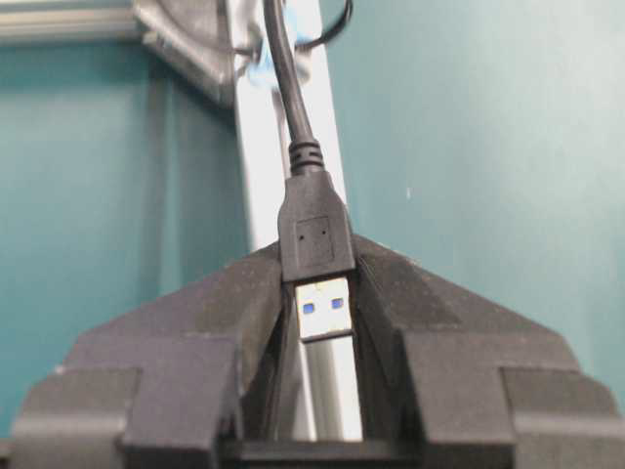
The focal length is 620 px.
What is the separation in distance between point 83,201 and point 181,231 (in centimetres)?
3.4

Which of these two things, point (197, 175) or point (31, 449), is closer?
point (31, 449)

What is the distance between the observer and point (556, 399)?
8.8 cm

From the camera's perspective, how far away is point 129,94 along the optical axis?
0.220 m

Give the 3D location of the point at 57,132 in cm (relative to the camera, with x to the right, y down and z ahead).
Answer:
(-8.4, -3.4, 21.4)

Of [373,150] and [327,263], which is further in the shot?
[373,150]

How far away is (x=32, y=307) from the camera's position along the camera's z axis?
0.371ft

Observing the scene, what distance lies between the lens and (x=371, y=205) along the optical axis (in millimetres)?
220

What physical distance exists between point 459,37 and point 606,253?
0.324 feet

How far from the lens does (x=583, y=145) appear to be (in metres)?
0.236

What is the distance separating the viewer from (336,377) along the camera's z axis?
0.184 meters

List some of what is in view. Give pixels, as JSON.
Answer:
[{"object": "wire", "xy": [315, 244]}]

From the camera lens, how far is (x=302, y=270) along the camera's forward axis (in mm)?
115

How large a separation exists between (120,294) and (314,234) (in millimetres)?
40

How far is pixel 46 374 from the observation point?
95 millimetres

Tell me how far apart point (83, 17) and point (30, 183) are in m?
0.059

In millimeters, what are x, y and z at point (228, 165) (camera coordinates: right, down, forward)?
(-26, -23, 217)

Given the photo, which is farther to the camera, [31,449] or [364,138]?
[364,138]
